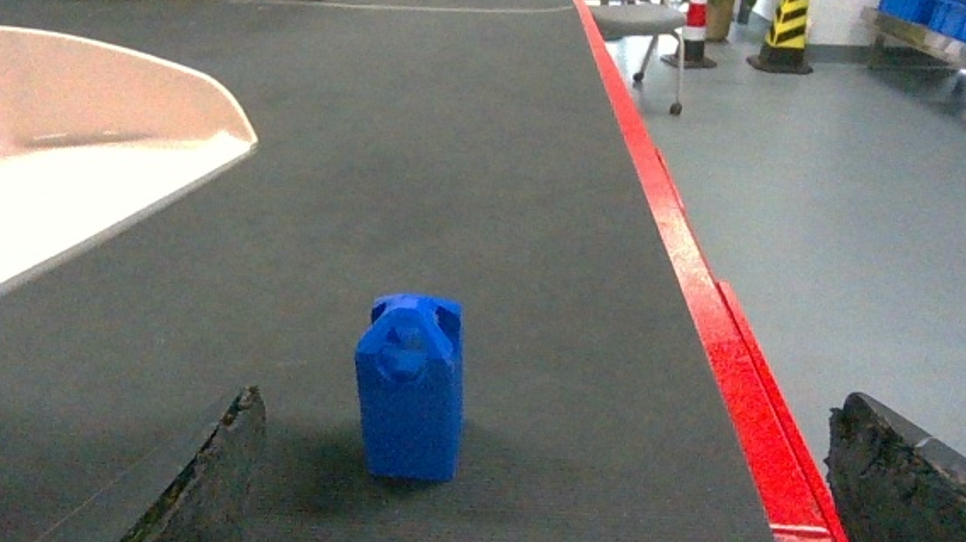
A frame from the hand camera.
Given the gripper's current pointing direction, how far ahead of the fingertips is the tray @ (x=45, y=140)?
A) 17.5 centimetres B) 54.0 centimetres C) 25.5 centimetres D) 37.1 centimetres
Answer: C
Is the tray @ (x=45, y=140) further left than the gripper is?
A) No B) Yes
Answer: B
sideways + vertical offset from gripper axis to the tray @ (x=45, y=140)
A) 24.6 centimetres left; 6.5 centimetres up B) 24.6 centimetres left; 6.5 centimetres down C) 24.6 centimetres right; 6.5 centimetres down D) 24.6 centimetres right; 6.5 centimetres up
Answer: B
